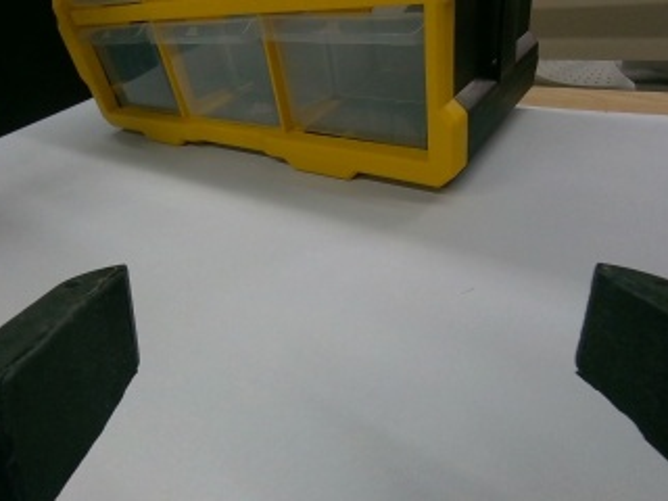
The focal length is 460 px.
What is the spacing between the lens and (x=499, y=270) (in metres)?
0.224

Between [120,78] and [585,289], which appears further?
[120,78]

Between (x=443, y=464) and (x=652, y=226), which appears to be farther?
(x=652, y=226)

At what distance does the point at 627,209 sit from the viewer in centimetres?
24.4

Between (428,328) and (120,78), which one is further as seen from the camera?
(120,78)

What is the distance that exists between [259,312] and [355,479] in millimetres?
97

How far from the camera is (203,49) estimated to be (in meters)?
0.343

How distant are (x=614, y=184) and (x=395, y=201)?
124 mm

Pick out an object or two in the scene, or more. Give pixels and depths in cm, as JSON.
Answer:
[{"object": "organizer", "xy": [291, 72], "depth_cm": 30.7}]

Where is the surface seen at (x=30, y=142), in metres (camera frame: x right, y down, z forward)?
(-0.350, -0.124, 0.503)

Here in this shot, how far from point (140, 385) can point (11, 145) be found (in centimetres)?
46.2

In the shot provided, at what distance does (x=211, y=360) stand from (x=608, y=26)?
1.273 meters

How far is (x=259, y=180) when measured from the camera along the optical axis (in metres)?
0.338

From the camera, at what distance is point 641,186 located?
259mm

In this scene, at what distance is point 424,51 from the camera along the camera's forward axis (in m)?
0.238

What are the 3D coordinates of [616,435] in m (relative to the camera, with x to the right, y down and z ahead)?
(0.093, 0.061, 0.153)

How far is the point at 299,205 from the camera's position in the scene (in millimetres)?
300

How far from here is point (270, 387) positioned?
19.0 cm
